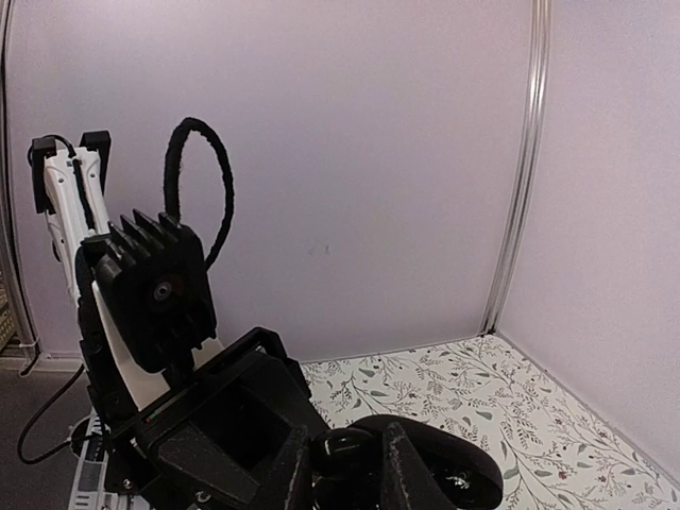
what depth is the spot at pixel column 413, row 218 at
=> Roughly 694 mm from the viewpoint.
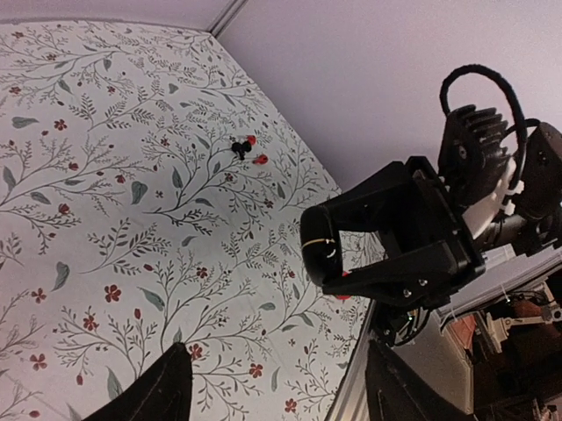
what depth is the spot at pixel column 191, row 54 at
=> Roughly 548 mm from the viewpoint.
